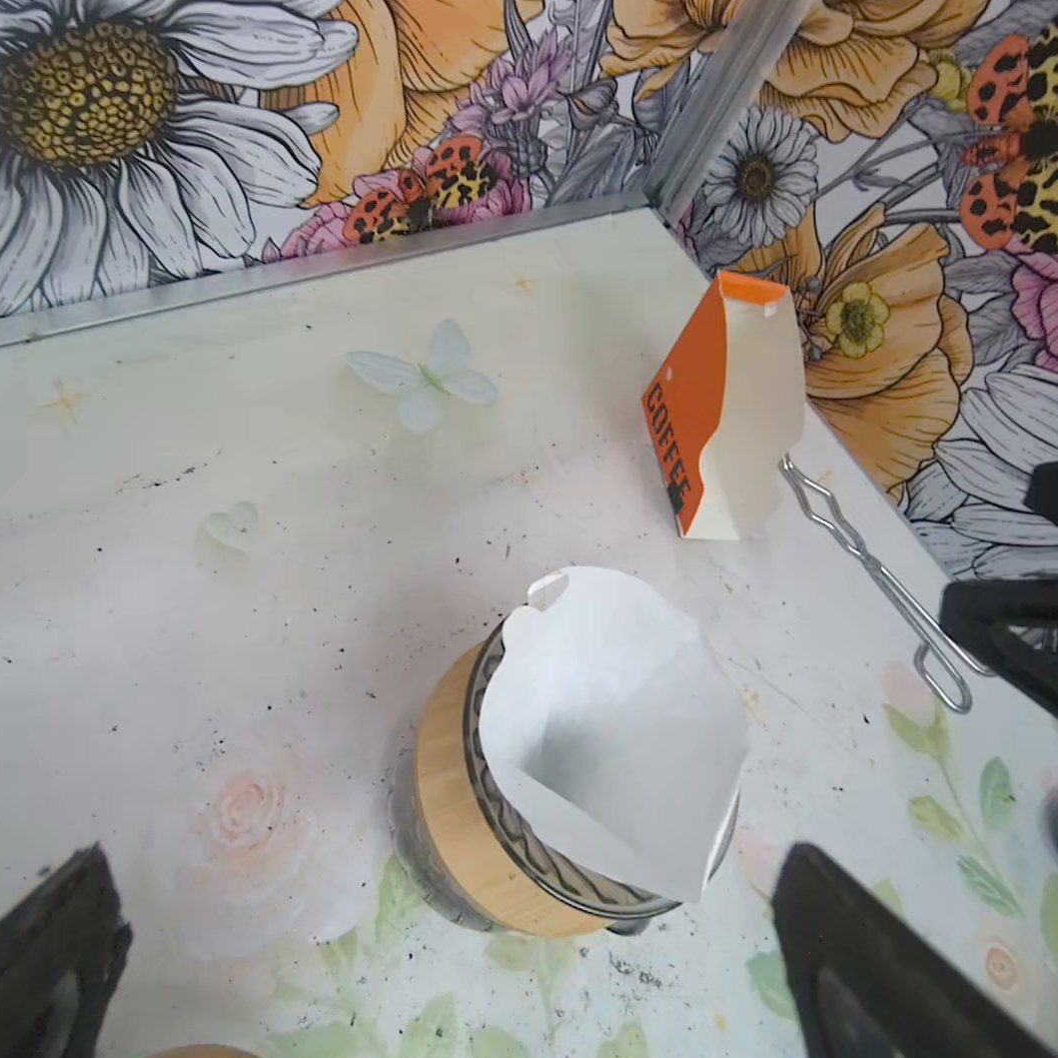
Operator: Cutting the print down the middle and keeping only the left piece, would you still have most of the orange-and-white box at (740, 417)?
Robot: no
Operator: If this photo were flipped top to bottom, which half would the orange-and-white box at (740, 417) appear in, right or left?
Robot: right
